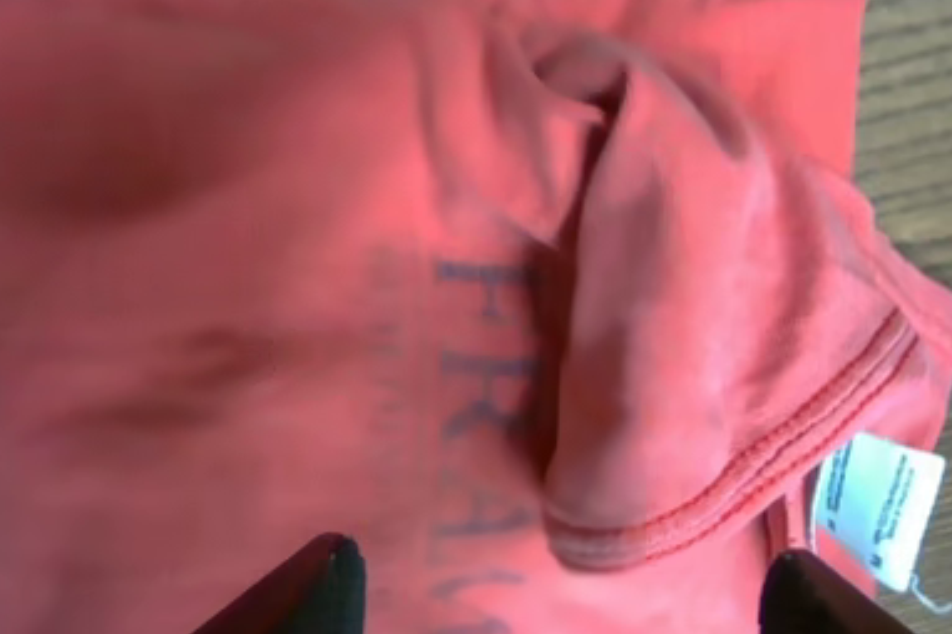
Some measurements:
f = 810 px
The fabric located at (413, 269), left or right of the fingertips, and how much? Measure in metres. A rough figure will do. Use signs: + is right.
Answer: -0.04
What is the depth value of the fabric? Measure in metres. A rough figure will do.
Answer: 0.19
